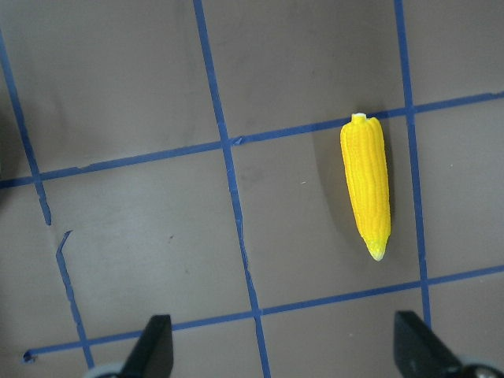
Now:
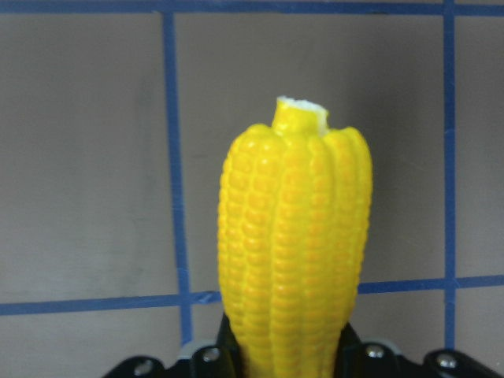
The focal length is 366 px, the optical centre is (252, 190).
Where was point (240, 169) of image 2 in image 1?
moved
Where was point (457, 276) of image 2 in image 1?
[414, 104]
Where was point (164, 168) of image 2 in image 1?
[198, 54]
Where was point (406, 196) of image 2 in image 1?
[370, 50]
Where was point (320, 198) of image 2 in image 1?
moved
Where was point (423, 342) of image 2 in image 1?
[394, 156]
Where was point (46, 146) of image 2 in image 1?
[119, 49]
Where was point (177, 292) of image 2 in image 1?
[219, 139]
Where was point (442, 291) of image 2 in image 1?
[404, 117]
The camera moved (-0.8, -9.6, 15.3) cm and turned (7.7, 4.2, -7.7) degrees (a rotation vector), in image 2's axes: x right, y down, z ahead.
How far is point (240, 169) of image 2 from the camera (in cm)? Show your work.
Match in image 1: it moved, so can't triangulate
Depth ~ 10.7 cm
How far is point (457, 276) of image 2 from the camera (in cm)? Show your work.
Match in image 1: (414, 104)
Lens distortion: small
With the camera's turn undone = (414, 104) rotated by (-7.7, -4.2, 7.7) degrees = (387, 176)
Disparity in y = 176 - 276 = -100 px
Pixels from centre = 176 - 190 = -14 px
Depth = (focal length * move down - pixels from centre * move ahead) / disparity = (366 * (-9.6) - (-14) * 15.3) / (-100) = (-3513.6 - (-214.2)) / (-100) = -3299.4 / (-100) = 33.0 cm
